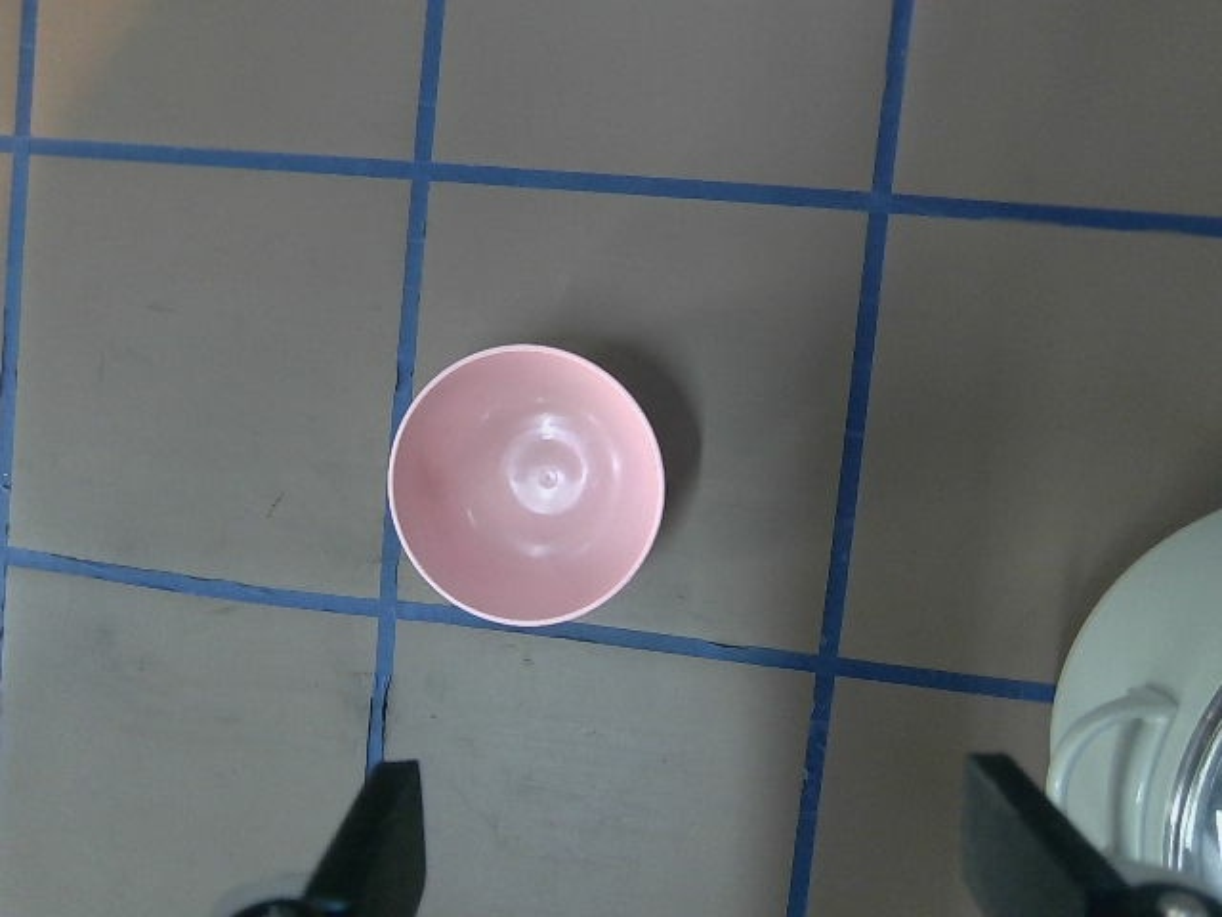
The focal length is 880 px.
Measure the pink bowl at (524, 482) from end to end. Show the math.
True size ≈ 13.4 cm
Endpoints: (463, 359), (589, 610)
Size in pixels = sqrt((589 - 463)^2 + (610 - 359)^2) = 281 px
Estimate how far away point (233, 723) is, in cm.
50.6
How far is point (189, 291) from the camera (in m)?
0.493
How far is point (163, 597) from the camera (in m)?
0.507
